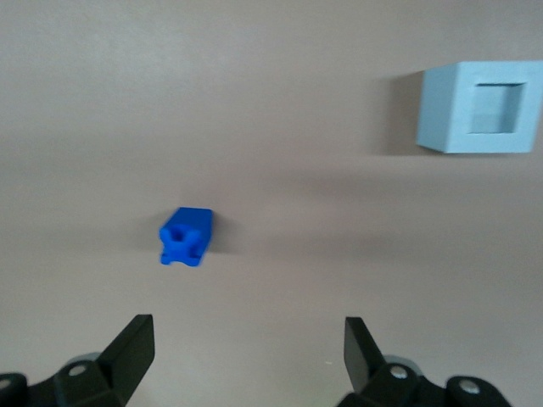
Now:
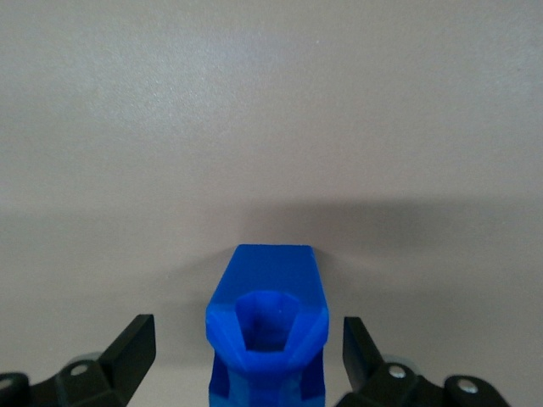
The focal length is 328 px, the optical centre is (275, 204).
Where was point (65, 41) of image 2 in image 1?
[100, 113]
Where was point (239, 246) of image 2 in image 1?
[178, 208]
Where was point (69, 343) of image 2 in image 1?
[99, 249]
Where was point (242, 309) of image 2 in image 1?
[171, 230]
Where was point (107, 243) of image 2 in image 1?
[118, 204]
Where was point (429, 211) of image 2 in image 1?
[263, 197]
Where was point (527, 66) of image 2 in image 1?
[302, 138]
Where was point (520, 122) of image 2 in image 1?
[301, 161]
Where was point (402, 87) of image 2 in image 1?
[250, 143]
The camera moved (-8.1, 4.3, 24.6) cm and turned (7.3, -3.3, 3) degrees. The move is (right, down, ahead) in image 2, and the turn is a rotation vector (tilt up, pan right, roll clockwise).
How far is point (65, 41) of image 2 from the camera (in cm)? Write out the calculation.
In image 1: (100, 113)
Lens distortion: small
With the camera's turn undone = (100, 113) rotated by (-7.3, 3.3, -3) degrees = (124, 167)
Shift in y = 167 - 41 = 126 px
Pixels from centre = 167 - 204 = -37 px
Depth = (focal length * move down - pixels from centre * move ahead) / shift = (328 * 4.3 - (-37) * 24.6) / 126 = (1410.4 - (-910.2)) / 126 = 2320.6 / 126 = 18.4 cm
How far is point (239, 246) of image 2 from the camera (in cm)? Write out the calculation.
In image 1: (178, 208)
Lens distortion: small
With the camera's turn undone = (178, 208) rotated by (-7.3, 3.3, -3) degrees = (199, 254)
Shift in x = 199 - 239 = -40 px
Pixels from centre = 199 - 275 = -76 px
Depth = (focal length * move right - pixels from centre * move ahead) / shift = (328 * (-8.1) - (-76) * 24.6) / (-40) = (-2656.8 - (-1869.6)) / (-40) = -787.2 / (-40) = 19.7 cm
